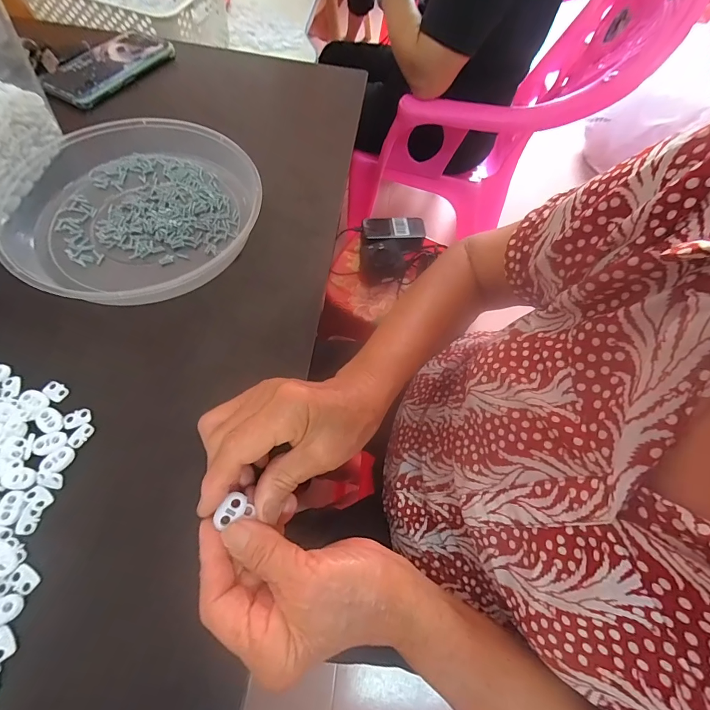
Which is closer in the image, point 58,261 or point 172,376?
point 172,376

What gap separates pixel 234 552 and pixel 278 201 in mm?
352

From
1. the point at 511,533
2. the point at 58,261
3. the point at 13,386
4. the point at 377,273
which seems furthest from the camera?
the point at 377,273

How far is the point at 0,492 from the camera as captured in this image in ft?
0.91

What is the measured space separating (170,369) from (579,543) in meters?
0.32

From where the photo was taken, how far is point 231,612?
198 mm

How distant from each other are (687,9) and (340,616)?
99.6 centimetres

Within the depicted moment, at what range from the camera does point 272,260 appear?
1.229 ft

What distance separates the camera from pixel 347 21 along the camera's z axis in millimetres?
1936

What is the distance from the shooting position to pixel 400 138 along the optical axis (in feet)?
2.77

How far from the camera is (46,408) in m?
0.31

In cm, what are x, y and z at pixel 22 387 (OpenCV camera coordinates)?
(-26.9, 2.6, 31.7)

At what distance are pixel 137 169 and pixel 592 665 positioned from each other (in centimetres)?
57.8

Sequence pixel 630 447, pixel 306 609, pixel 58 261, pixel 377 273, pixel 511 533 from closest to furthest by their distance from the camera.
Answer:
1. pixel 630 447
2. pixel 306 609
3. pixel 511 533
4. pixel 58 261
5. pixel 377 273

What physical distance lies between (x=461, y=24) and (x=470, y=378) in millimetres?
900

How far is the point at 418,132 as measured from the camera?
78.9 centimetres

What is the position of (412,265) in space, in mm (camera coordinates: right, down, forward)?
(119, -185, 755)

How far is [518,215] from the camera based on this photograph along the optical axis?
6.165ft

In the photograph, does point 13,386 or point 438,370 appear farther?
point 438,370

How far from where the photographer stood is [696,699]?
0.541 feet

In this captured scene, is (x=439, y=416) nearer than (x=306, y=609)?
No

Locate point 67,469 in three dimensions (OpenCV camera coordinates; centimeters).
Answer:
(-21.4, 8.4, 29.2)
